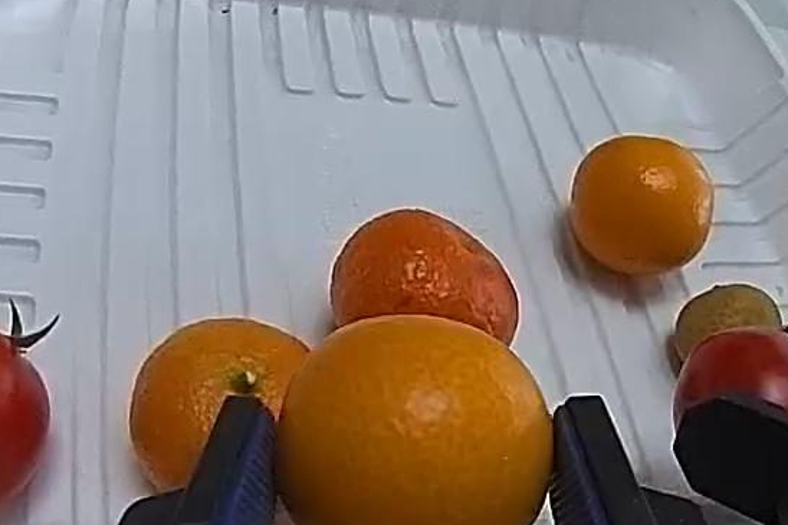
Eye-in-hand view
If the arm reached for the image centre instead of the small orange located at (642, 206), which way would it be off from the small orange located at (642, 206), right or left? left
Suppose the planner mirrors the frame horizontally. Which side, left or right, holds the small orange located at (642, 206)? left
